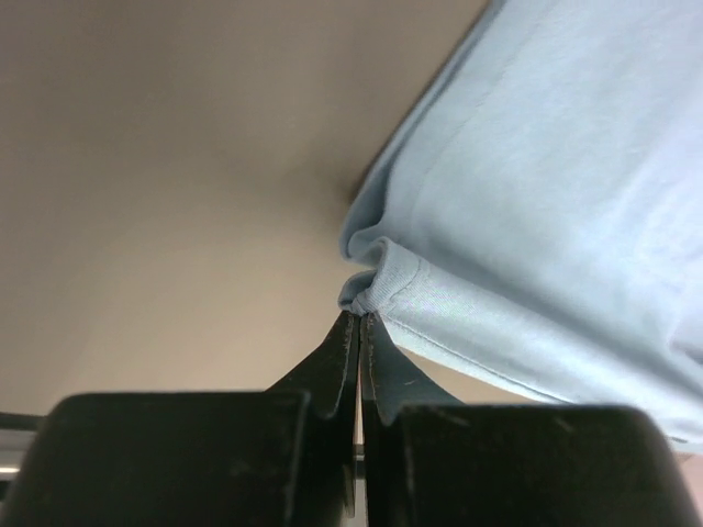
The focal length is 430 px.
Along the viewing direction, how far away is point (519,291)?

9.5 inches.

How far does point (578,240) lie from the point of view of this shot?

9.1 inches.

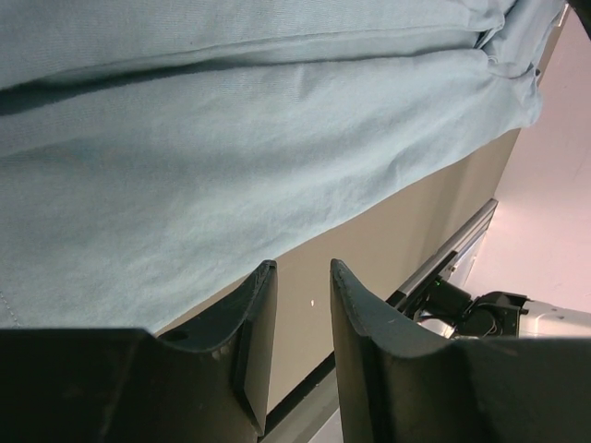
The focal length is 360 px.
Along the viewing direction, how far away is point (488,309)?

21.0 inches.

How far does point (91,157) lie from the point of view of this shot?

4.9 inches.

